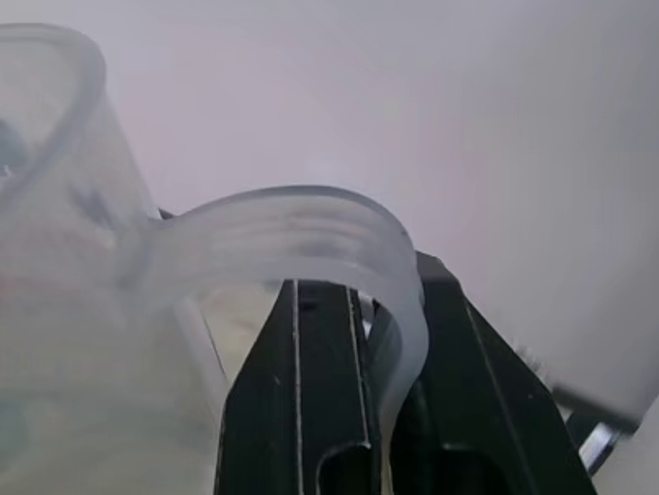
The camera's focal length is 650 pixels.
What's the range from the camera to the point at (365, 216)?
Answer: 2.9 in
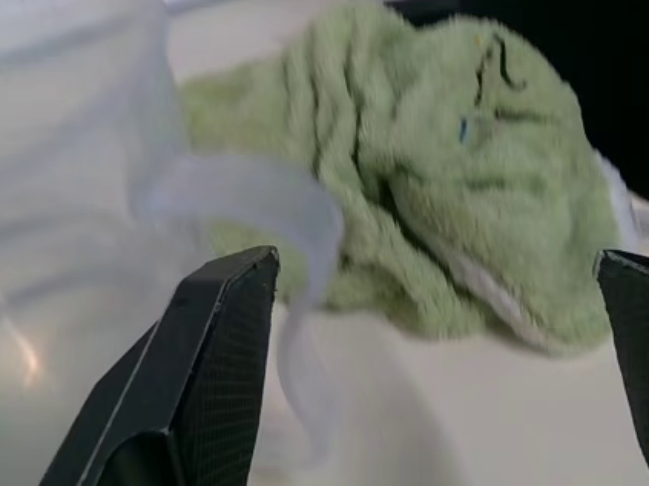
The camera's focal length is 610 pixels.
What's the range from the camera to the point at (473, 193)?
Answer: 7.6 in
